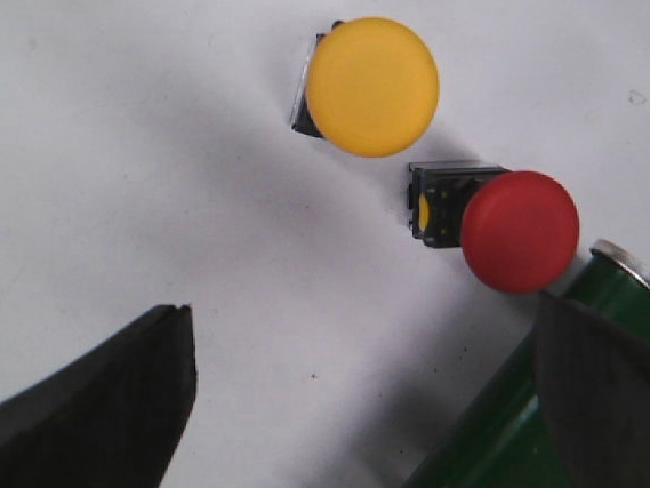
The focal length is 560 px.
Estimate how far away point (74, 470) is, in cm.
7.0
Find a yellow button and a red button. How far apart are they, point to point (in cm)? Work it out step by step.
Yellow button: at (371, 76), depth ≈ 15.6 cm
Red button: at (519, 238), depth ≈ 17.4 cm
Difference across the image ≈ 6.5 cm
Depth difference = 17.4 − 15.6 = 1.8 cm
Distance = √(difference across the image² + depth difference²) = √(6.5² + 1.8²) = 6.7 cm
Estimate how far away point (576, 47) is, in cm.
24.8
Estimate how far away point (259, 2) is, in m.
0.219
